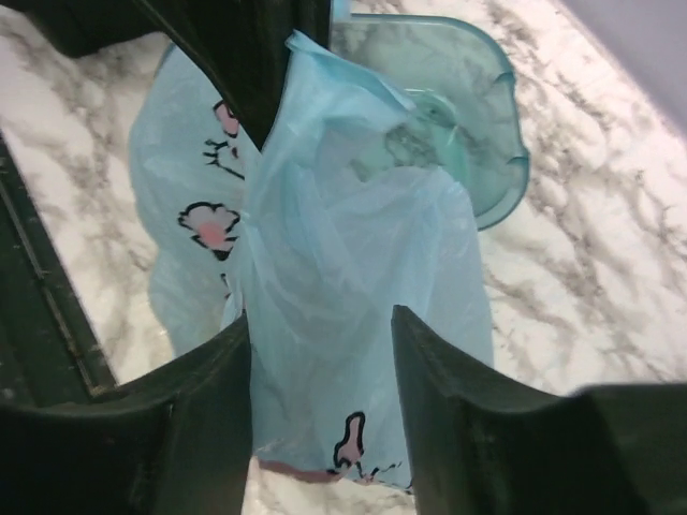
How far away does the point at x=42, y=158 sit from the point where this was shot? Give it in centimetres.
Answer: 47.8
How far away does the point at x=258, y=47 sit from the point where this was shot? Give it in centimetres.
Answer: 9.5
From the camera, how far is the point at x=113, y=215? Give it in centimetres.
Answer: 46.2
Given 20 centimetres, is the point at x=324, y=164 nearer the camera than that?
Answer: Yes
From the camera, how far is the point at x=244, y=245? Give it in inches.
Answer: 4.4
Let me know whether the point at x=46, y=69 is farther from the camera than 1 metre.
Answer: No
